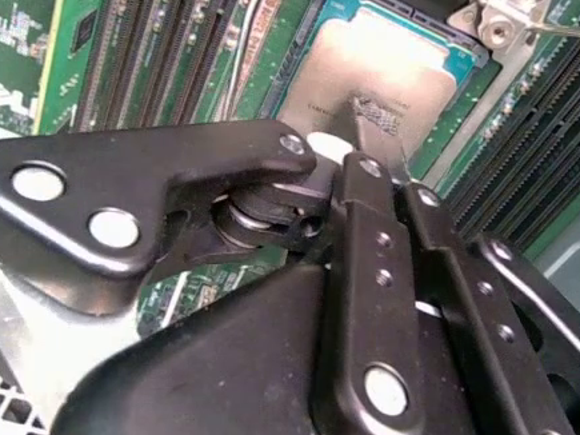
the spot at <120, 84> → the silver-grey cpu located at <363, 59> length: 7.2 centimetres
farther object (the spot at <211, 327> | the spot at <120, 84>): the spot at <120, 84>
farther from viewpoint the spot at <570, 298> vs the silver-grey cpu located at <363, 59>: the spot at <570, 298>
